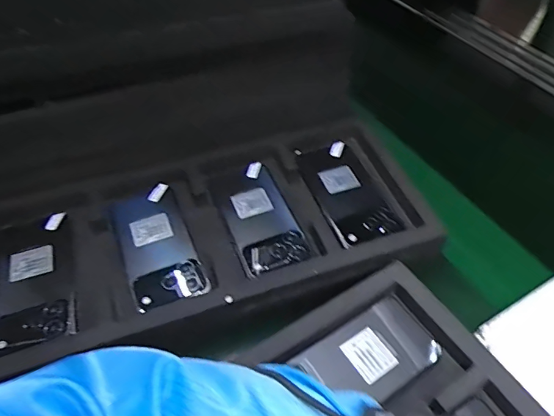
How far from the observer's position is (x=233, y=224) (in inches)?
21.98

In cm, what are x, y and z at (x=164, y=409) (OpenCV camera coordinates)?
(-7.0, 12.6, 29.2)

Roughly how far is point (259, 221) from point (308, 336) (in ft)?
0.554

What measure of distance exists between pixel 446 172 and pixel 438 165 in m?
0.017

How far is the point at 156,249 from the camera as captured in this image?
534 millimetres

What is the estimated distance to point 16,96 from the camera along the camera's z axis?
55.6cm

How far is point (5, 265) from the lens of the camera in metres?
0.530

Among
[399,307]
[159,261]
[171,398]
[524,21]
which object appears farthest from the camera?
[524,21]

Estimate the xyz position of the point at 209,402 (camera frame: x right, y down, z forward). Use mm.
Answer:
(-41, 119, 285)

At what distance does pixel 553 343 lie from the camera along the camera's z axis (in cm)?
46.9

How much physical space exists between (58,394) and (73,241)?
1.059 ft

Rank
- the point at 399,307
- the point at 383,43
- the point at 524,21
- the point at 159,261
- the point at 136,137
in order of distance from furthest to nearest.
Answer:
the point at 524,21
the point at 136,137
the point at 383,43
the point at 159,261
the point at 399,307

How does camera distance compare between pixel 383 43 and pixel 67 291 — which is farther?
pixel 383 43

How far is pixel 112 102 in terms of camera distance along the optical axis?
0.622 metres

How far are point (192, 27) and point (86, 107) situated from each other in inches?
7.36

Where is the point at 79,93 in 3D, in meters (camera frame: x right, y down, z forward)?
(-0.248, -0.144, 0.589)

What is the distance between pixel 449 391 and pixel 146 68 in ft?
1.754

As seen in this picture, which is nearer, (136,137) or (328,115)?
(328,115)

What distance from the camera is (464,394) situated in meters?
0.386

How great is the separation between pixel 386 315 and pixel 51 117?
428 millimetres

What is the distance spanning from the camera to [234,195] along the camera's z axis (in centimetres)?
58.6

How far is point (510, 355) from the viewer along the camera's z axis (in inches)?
18.07

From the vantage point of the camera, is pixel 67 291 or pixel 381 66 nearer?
pixel 67 291
